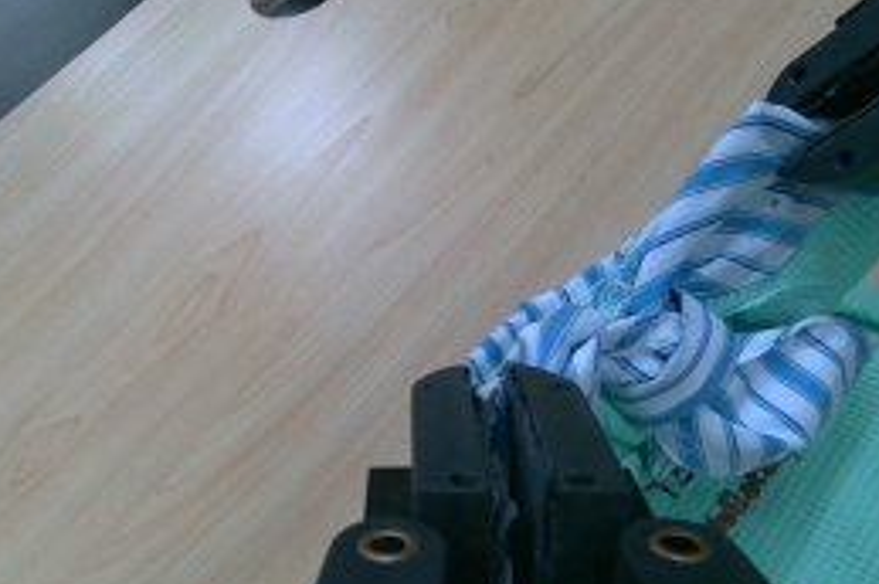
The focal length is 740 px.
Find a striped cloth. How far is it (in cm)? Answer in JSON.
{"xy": [731, 395], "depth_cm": 14.0}
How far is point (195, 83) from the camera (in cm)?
35.2
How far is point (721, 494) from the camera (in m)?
0.193
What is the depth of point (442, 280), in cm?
26.2
